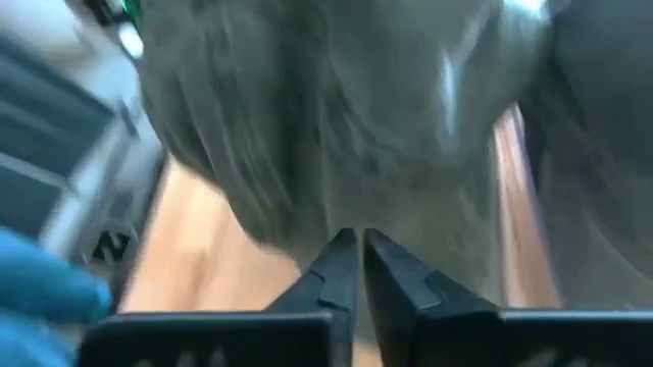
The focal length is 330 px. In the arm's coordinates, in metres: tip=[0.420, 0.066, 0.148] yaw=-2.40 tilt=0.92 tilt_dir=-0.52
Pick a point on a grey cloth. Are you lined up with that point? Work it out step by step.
Grey cloth: at (374, 139)
Where the gripper would land if lowered vertically: (425, 303)
Gap right in the picture ≈ 0.008 m, after correcting for the viewing angle (in raw pixels, the point is left of the landing spot)
Gap up in the picture ≈ 0.033 m
Picture right, in the arm's axes = (cos(yaw), sin(yaw)) = (cos(-2.40), sin(-2.40)) = (-0.737, -0.675)
Picture up, in the arm's axes = (-sin(yaw), cos(yaw)) = (0.675, -0.737)
Move = gap right × picture right + gap up × picture up = 0.008 × (-0.737, -0.675) + 0.033 × (0.675, -0.737) = (0.016, -0.030) m
Target = tip + move = (0.420, 0.066) + (0.016, -0.030) = (0.436, 0.036) m
Length of the move = √(0.016² + (-0.030)²) = 0.034 m
Lined up (within 0.02 m)? 0.034 ≥ 0.02, so no
